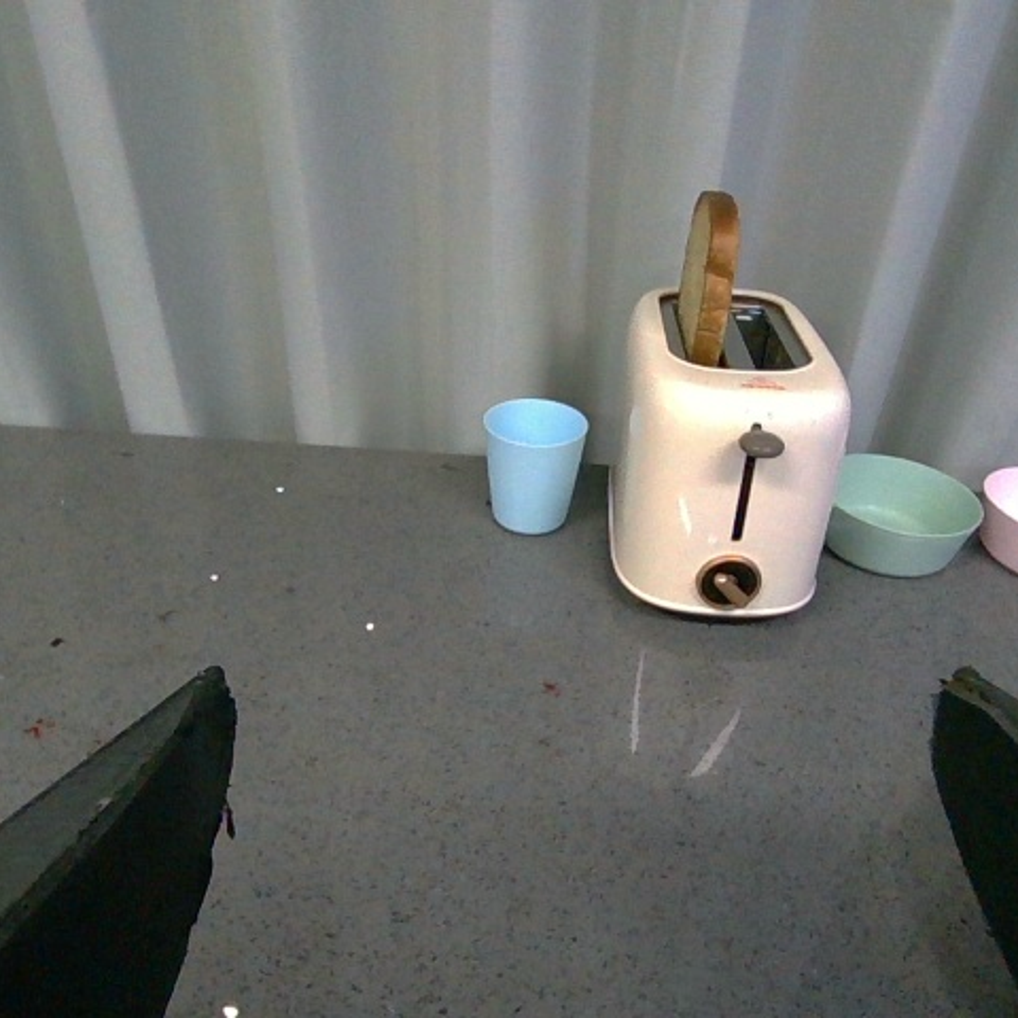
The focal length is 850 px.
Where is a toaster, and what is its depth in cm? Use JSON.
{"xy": [724, 476], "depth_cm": 49.9}
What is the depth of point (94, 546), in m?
0.621
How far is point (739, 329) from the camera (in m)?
0.621
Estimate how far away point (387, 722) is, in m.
0.481
